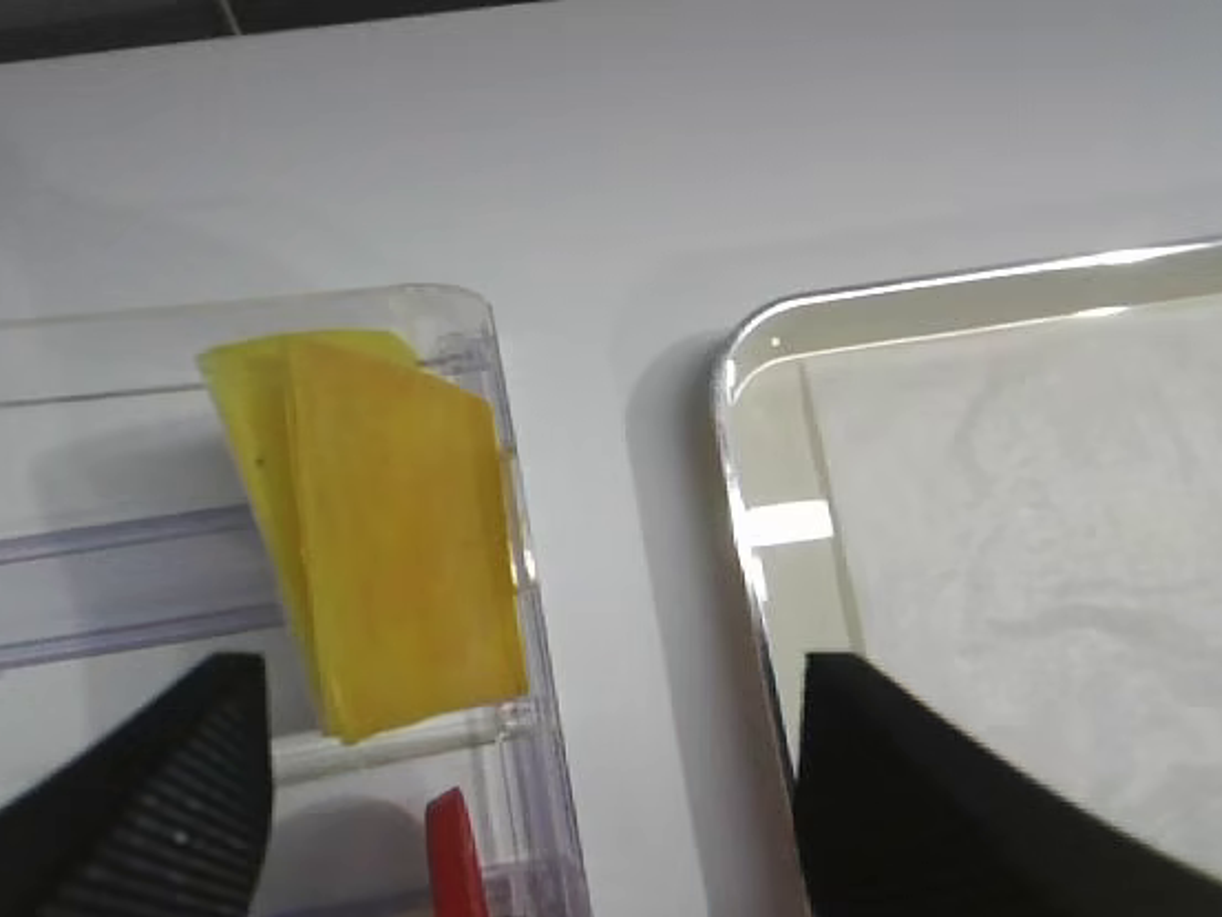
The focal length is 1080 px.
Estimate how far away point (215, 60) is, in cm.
32.7
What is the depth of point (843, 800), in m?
0.11
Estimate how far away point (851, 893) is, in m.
0.10
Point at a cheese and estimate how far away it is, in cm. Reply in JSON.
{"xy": [401, 544], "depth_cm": 24.2}
